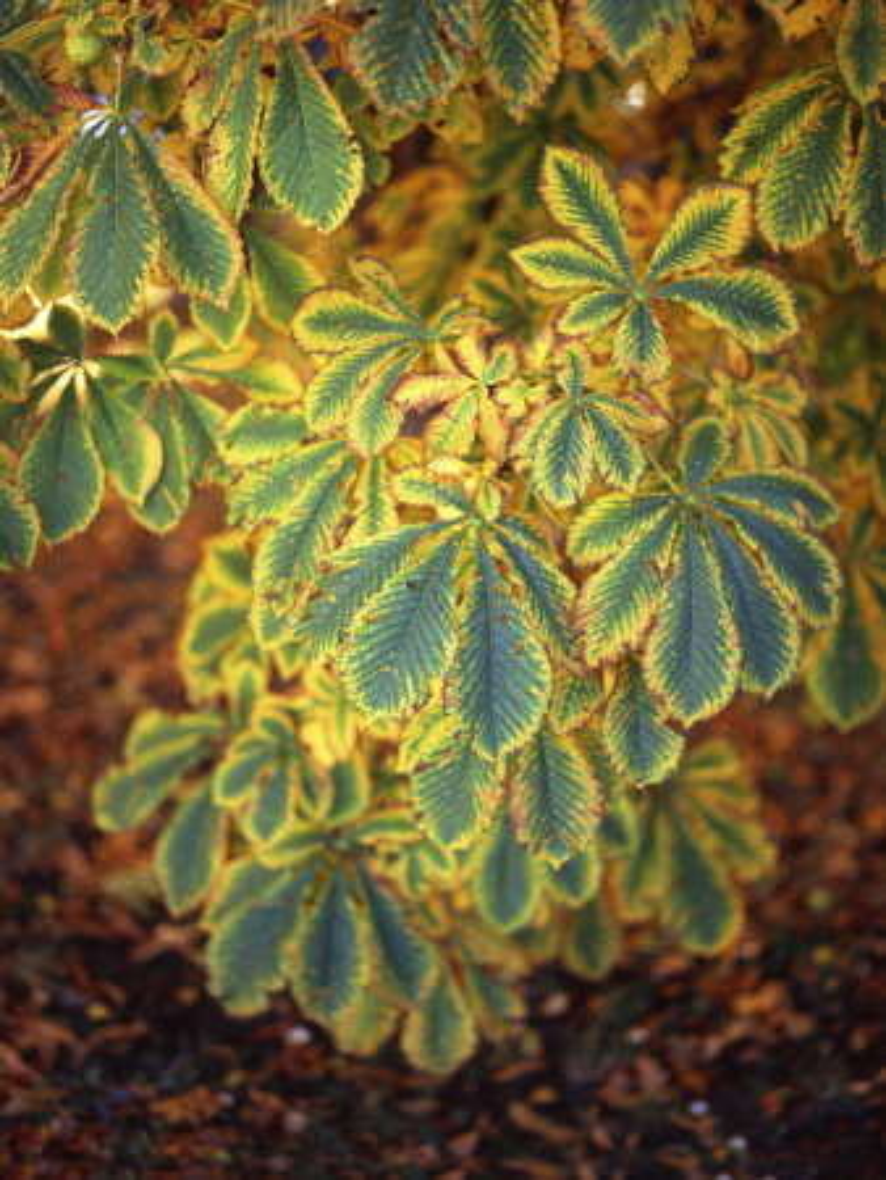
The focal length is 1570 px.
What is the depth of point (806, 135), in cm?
122.3
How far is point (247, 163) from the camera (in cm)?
118.0
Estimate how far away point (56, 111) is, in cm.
117.9
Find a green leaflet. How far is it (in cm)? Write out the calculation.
Location: (499, 664)
Endpoints: (478, 536), (507, 751)
Apparent span = sqrt((507 - 478)^2 + (751 - 536)^2) = 217 px
Real span: about 15.5 cm
Depth = focal length * real span / apparent span = 1570 * 15.5 / 217 = 112.1 cm
